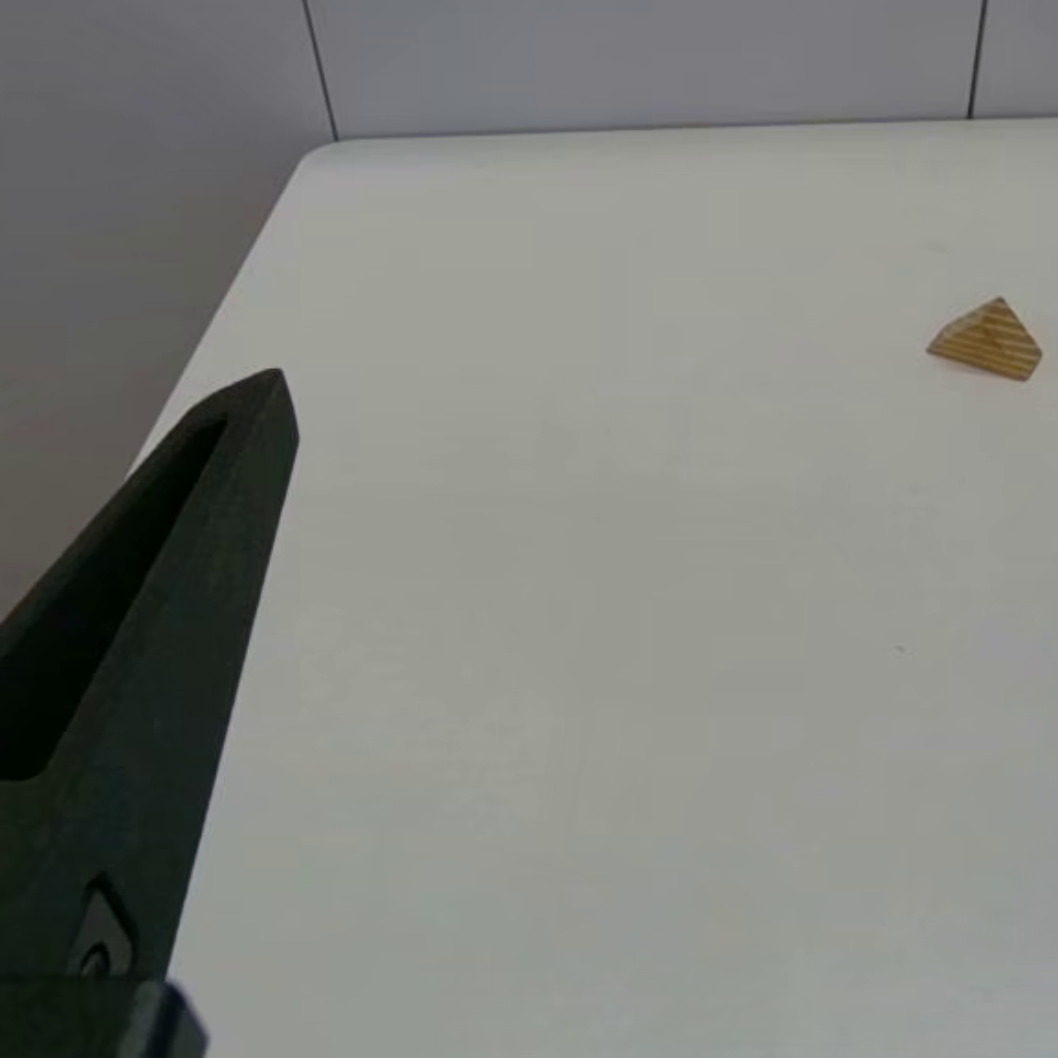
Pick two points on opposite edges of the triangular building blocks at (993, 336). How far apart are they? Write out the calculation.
True size: about 4.3 cm
Edges: (951, 322), (1041, 352)
Apparent size = sqrt((1041 - 951)^2 + (352 - 322)^2) = 95 px
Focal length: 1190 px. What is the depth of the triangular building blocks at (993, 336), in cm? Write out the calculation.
Depth = focal length * true size / apparent size = 1190 * 4.3 / 95 = 53.9 cm
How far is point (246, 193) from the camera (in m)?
0.753
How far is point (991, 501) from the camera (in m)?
0.468
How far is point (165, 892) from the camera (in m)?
0.085
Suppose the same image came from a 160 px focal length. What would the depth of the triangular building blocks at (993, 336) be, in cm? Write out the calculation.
Depth = focal length * true size / apparent size = 160 * 4.3 / 95 = 7.2 cm
